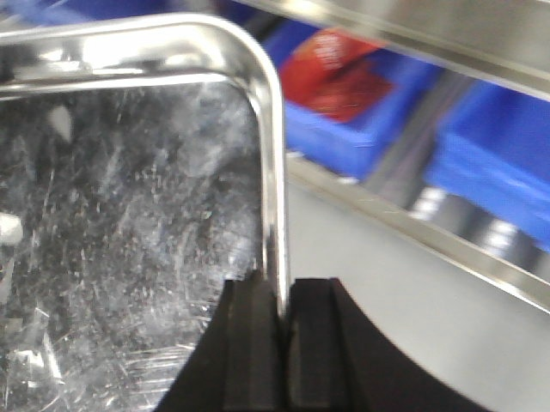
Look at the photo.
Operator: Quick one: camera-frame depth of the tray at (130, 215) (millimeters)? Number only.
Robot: 170
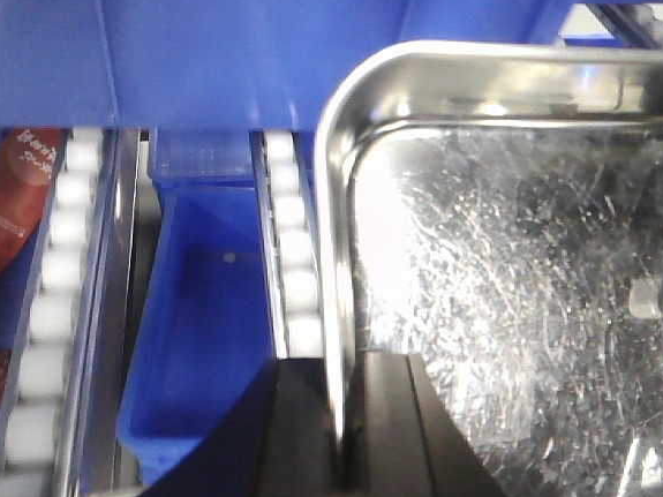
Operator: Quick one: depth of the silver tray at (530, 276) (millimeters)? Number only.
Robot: 159
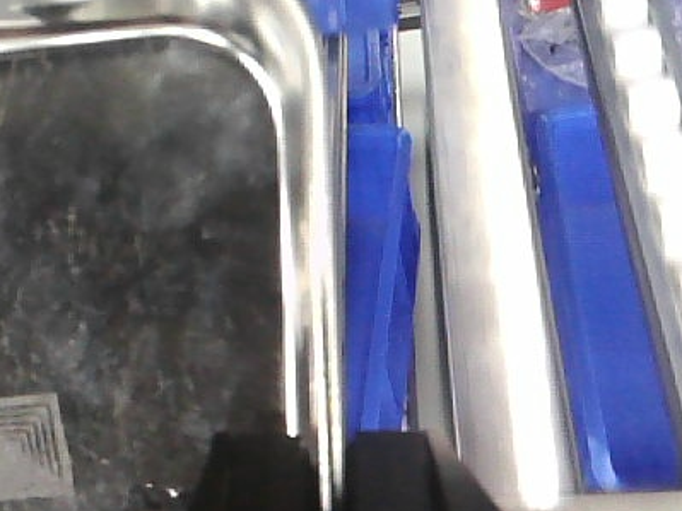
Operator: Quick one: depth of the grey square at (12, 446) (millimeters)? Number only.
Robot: 152
